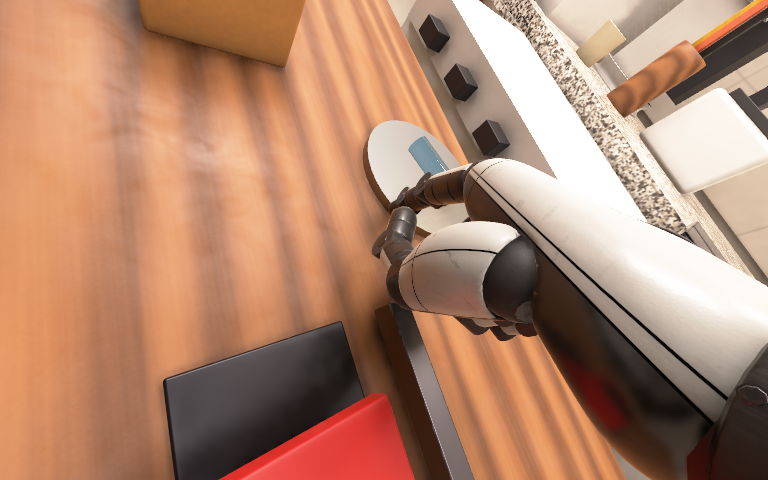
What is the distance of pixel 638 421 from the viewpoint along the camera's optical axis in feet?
0.202

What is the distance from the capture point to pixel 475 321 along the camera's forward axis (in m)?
0.175

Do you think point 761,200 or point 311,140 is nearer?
point 311,140

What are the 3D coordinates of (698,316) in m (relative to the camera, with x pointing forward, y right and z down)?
(0.058, 0.065, 0.016)

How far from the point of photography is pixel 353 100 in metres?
0.352

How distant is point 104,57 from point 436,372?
36.3 centimetres

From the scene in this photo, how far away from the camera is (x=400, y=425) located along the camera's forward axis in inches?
8.35

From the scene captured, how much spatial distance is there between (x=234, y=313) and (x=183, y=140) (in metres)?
0.140

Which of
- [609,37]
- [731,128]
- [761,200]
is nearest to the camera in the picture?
[731,128]

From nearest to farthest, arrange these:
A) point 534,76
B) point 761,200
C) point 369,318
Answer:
point 369,318
point 534,76
point 761,200

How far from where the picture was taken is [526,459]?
26.3cm

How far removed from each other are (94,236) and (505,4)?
112.2cm

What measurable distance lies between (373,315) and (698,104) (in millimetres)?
1069

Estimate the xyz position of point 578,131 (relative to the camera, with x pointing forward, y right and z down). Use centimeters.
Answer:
(65.6, 45.7, -25.5)

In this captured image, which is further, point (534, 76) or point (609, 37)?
point (609, 37)

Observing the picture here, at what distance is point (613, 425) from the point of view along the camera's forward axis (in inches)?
2.65

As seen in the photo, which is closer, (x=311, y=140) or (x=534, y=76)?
(x=311, y=140)

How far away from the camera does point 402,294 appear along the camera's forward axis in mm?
145

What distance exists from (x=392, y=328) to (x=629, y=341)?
16.8 centimetres

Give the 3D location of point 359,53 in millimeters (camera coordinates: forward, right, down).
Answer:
(407, -36, -272)

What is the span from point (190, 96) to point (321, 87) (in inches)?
5.64

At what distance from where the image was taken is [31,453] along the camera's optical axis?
0.121 m

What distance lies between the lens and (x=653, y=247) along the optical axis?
71 mm
